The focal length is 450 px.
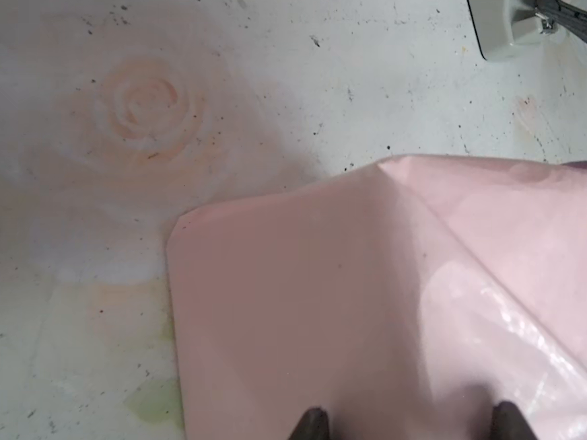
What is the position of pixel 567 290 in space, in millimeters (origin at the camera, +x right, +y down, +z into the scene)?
(65, 16, 98)

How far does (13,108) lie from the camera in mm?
172

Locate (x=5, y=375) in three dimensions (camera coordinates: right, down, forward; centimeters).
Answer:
(-8.2, 4.3, 16.8)

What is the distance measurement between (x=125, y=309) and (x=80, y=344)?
0.016 meters

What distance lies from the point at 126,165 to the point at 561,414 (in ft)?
0.529

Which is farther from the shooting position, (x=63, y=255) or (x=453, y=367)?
(x=63, y=255)

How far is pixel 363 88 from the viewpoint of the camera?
0.806 ft

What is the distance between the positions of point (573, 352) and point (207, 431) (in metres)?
0.121

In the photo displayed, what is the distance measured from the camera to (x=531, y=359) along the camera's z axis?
8.9 centimetres

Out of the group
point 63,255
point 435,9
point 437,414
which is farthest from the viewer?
point 435,9

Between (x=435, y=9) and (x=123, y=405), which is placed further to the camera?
(x=435, y=9)

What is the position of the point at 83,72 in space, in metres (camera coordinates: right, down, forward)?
(-0.070, -0.050, 0.181)

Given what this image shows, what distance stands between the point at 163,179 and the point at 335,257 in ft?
0.373

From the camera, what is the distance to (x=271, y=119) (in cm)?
21.6

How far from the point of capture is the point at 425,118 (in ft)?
0.884

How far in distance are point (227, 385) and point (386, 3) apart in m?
0.211

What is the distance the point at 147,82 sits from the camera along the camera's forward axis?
191mm

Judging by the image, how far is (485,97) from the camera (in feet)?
0.997

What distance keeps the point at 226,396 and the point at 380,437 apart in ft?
0.251

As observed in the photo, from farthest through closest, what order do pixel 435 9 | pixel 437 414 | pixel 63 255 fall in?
pixel 435 9 → pixel 63 255 → pixel 437 414

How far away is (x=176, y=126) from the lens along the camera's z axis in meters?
0.196

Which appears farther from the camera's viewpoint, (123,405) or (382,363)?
(123,405)

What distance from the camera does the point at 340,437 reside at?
0.095 meters
